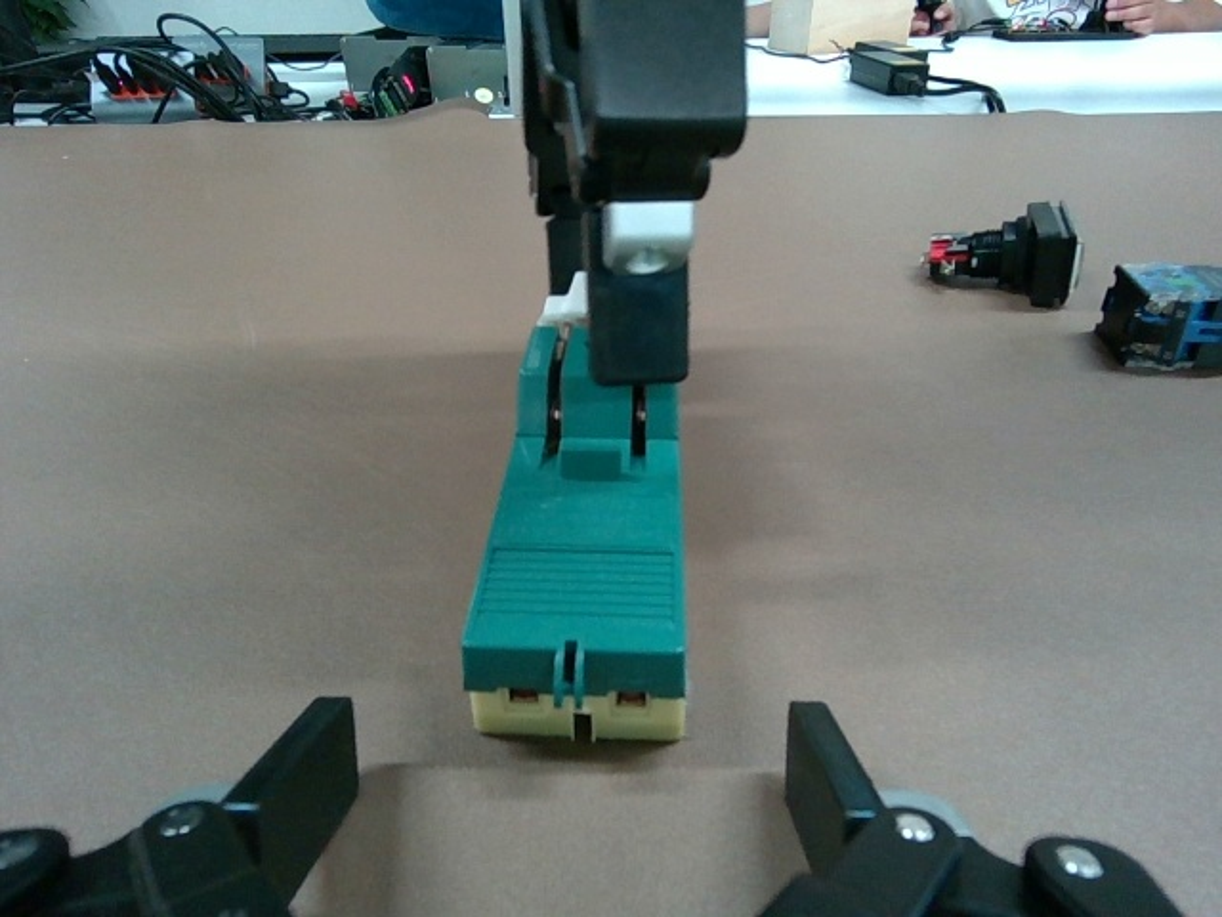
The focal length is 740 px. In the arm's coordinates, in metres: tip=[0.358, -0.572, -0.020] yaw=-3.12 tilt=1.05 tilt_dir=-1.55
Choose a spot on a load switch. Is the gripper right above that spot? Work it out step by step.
Load switch: pixel (571, 572)
Where the gripper would land: (570, 746)
Error right in the image ~ 0.001 m
Error up in the image ~ 0.015 m
Image right, in the arm's axes = (cos(yaw), sin(yaw)) = (cos(-3.12), sin(-3.12)) = (-1.000, -0.022)
Image up, in the arm's axes = (-sin(yaw), cos(yaw)) = (0.022, -1.000)
Move = error right * image right + error up * image up = 0.001 * (-1.000, -0.022) + 0.015 * (0.022, -1.000) = (-0.001, -0.015) m
Goal = tip + move = (0.358, -0.572) + (-0.001, -0.015) = (0.357, -0.587) m
Length of the move = sqrt((-0.001)**2 + (-0.015)**2) = 0.015 m
Lined up (within 0.02 m)? 0.015 < 0.02, so yes
